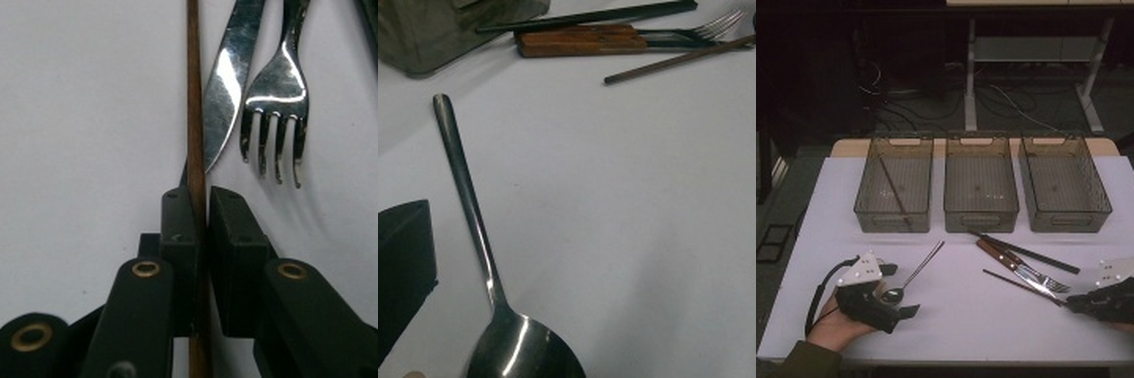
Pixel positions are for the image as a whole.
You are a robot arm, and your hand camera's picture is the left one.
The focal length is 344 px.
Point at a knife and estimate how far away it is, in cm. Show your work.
Position in the image: (229, 78)
Edge pixels: (209, 79), (244, 87)
Size in pixels = sqrt((244 - 209)^2 + (87 - 79)^2) = 36 px
Physical size: about 1.5 cm
Distance from the camera = focal length * physical size / size in pixels = 344 * 1.5 / 36 = 14.3 cm
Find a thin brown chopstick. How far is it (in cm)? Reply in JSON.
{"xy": [194, 95], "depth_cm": 13.4}
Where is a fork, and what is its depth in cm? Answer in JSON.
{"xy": [276, 95], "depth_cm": 13.0}
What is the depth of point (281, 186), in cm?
11.7
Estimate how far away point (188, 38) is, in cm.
14.7
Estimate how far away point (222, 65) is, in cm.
14.1
